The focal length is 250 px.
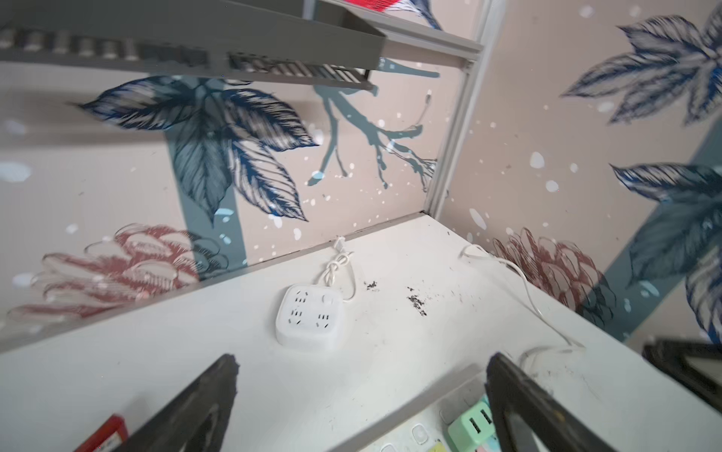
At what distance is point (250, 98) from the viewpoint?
1.348ft

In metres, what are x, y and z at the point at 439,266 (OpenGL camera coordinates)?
(0.183, -0.099, -0.585)

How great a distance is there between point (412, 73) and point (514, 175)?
32.9 centimetres

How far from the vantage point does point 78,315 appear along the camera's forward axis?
1.289ft

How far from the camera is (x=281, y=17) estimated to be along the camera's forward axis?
0.777 ft

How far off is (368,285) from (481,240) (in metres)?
0.401

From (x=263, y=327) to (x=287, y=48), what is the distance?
36.1 centimetres

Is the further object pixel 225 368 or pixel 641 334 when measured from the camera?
pixel 641 334

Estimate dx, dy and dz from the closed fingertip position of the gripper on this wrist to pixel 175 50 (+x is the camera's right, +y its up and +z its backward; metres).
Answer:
(-0.162, 0.191, -0.130)

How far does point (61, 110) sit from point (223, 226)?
0.240 meters

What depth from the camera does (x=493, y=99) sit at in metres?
0.618

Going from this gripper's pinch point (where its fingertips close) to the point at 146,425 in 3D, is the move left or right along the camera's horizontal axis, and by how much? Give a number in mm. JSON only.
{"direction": "left", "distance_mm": 53}

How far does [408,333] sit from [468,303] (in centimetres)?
15.4

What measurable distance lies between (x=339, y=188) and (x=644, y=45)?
0.569m

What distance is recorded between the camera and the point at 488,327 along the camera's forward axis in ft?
1.509

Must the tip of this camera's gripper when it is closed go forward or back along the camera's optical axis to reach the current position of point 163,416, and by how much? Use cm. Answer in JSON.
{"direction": "back", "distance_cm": 2.8}

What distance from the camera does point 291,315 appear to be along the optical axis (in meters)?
0.389

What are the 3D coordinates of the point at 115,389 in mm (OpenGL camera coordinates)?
(-296, -192, -307)

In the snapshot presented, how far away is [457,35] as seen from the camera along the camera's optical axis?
1.918 ft

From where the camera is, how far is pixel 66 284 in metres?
0.370

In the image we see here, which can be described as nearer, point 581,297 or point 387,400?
point 387,400

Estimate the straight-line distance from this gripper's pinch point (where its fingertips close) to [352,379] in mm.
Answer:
304

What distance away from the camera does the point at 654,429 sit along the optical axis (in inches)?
13.86

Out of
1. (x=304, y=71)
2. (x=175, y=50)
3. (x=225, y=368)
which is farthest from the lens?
(x=304, y=71)

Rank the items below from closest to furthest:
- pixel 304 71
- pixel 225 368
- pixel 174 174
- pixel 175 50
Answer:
pixel 225 368, pixel 175 50, pixel 304 71, pixel 174 174

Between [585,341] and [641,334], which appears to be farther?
[641,334]

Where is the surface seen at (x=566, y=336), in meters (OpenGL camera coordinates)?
(0.380, -0.199, -0.465)
